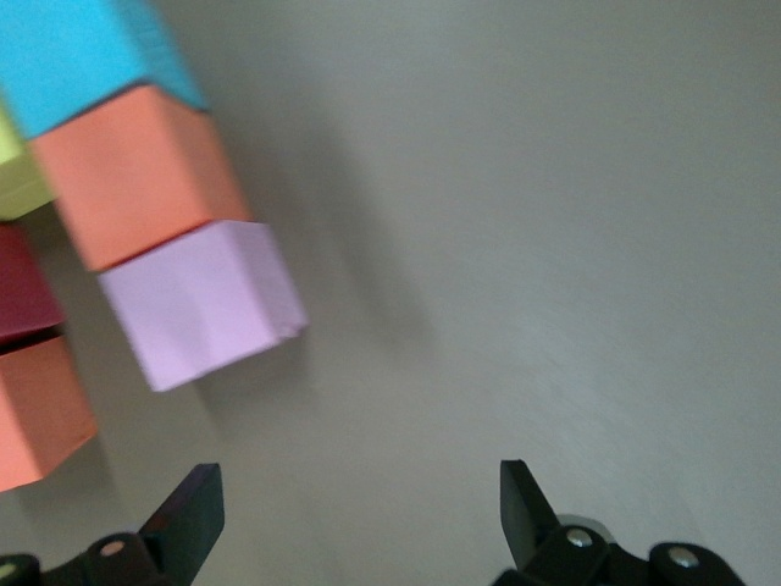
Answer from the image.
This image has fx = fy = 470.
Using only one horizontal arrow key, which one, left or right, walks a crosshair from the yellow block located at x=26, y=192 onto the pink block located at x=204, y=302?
Right
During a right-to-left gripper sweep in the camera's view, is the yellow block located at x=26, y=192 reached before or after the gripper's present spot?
After
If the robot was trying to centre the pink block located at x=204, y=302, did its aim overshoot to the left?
No
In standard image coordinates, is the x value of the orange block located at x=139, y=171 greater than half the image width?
No
